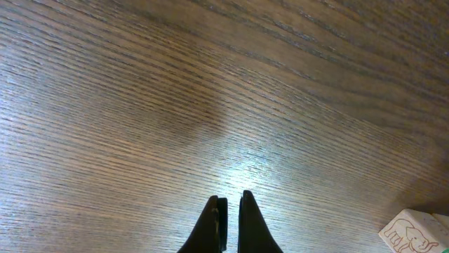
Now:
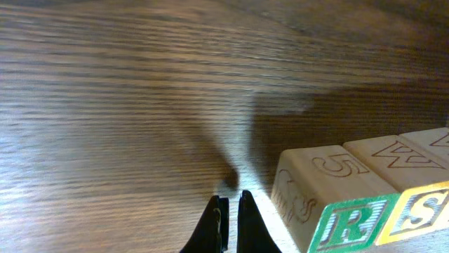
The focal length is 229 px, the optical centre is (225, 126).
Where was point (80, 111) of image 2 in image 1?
[349, 166]
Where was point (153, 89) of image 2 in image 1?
[381, 165]
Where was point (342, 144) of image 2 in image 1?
[431, 213]
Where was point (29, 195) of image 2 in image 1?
[292, 197]
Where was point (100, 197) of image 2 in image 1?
[316, 207]
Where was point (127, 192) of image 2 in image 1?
[328, 208]
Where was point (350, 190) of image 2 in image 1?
out of view
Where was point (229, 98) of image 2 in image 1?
[404, 177]
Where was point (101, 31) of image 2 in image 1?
[386, 138]
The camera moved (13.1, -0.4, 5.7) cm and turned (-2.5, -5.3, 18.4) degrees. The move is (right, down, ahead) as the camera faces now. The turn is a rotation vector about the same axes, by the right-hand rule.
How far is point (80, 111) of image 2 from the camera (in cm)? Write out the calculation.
In image 1: (349, 166)
Lens distortion: small
Without the rotation = (349, 166) rotated by (2.5, 5.3, -18.4) degrees = (382, 111)
Parallax in x = 382 - 80 = 302 px
Pixels from centre = 382 - 225 = 157 px
Depth = (focal length * move right - pixels from centre * move ahead) / parallax = (229 * 13.1 - 157 * 5.7) / 302 = (2999.9 - 894.9) / 302 = 2105 / 302 = 7.0 cm
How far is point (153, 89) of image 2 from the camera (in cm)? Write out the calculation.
In image 1: (381, 165)
Lens distortion: small
Without the rotation = (381, 165) rotated by (2.5, 5.3, -18.4) degrees = (417, 99)
Parallax in x = 417 - 153 = 264 px
Pixels from centre = 417 - 225 = 192 px
Depth = (focal length * move right - pixels from centre * move ahead) / parallax = (229 * 13.1 - 192 * 5.7) / 264 = (2999.9 - 1094.4) / 264 = 1905.5 / 264 = 7.2 cm
